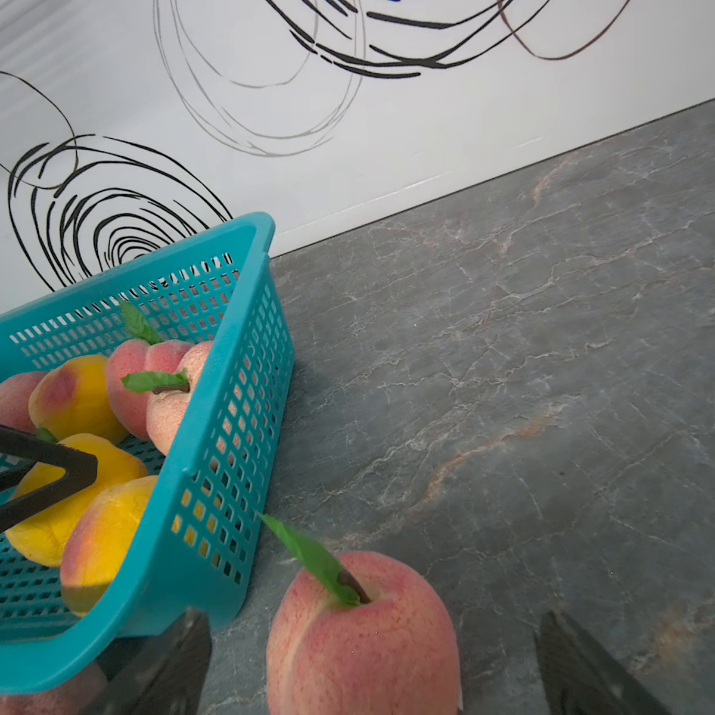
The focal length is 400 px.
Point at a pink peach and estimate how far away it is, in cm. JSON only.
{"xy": [358, 644], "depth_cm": 13.0}
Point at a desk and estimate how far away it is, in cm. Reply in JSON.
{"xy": [619, 371], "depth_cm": 22.8}
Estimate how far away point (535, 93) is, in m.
0.393
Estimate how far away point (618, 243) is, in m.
0.289
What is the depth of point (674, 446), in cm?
19.4
